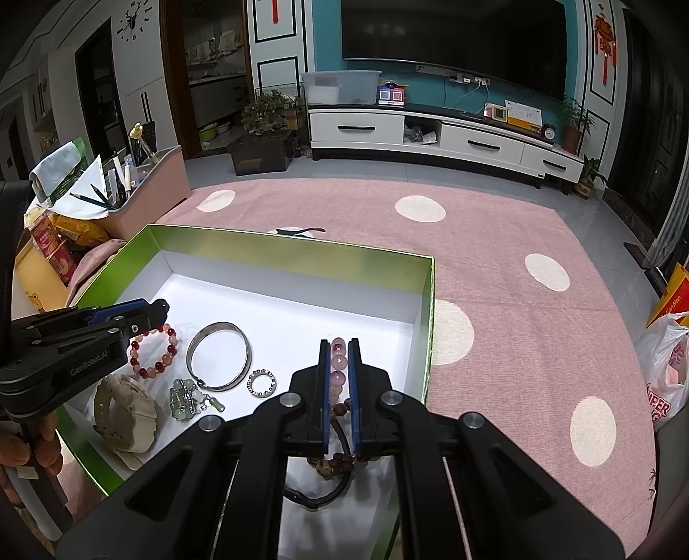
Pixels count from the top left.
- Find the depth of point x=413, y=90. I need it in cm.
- Estimated at 145.9 cm.
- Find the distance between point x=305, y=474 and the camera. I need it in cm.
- 13.3 cm, roughly.
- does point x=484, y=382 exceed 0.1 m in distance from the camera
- Yes.
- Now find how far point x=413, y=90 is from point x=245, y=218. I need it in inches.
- That's roughly 70.0 in.
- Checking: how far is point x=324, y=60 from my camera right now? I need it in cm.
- Close to 138.7 cm.
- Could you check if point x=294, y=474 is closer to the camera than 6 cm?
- No.
